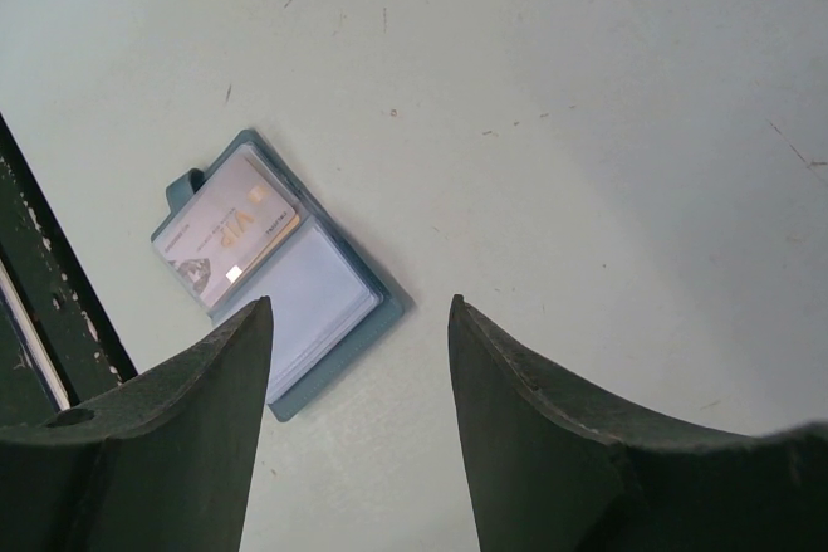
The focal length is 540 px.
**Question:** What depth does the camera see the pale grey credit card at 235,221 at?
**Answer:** Roughly 34.0cm

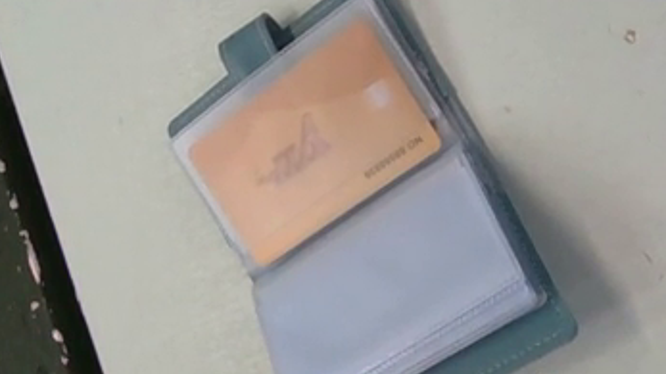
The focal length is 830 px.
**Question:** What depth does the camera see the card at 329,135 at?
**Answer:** Roughly 30.1cm

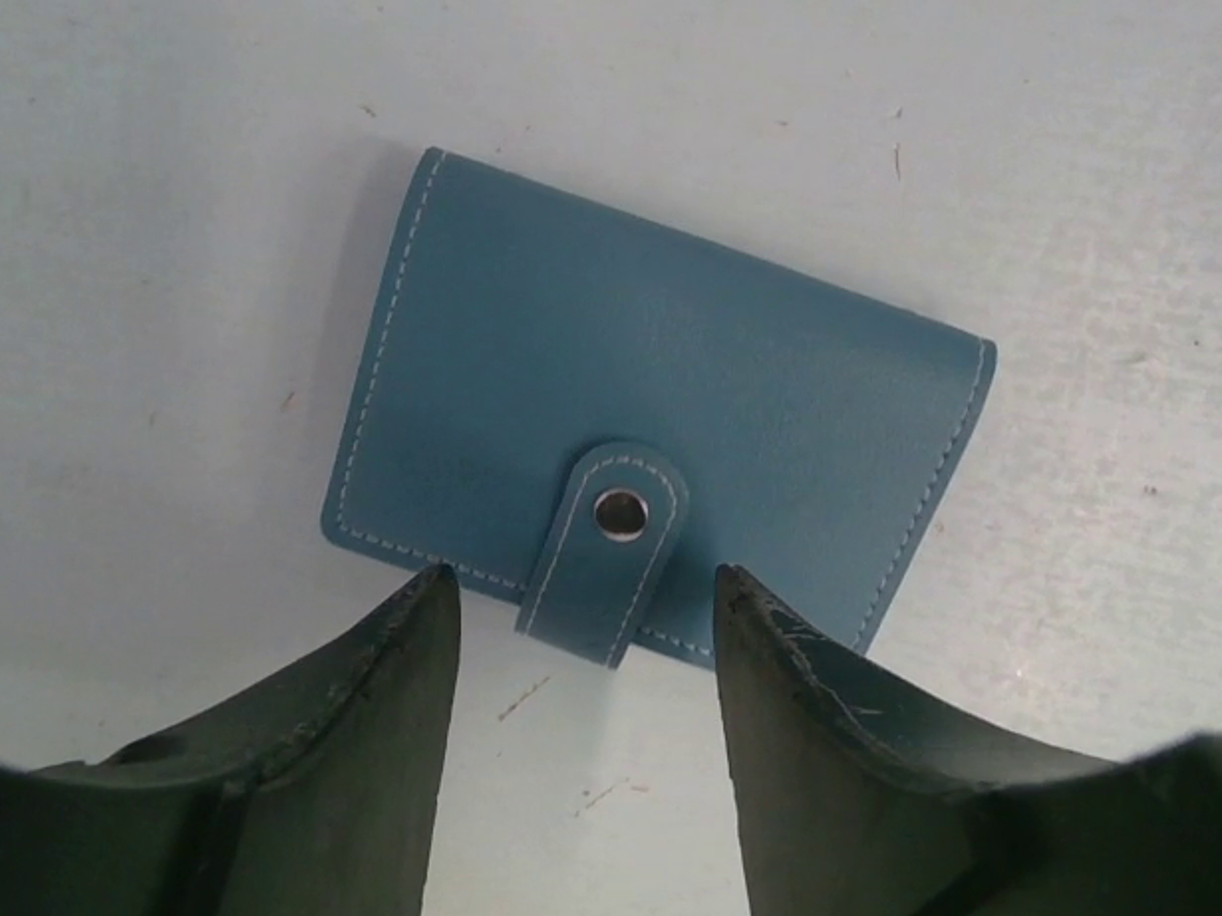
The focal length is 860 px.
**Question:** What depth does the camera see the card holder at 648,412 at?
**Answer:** Roughly 14.9cm

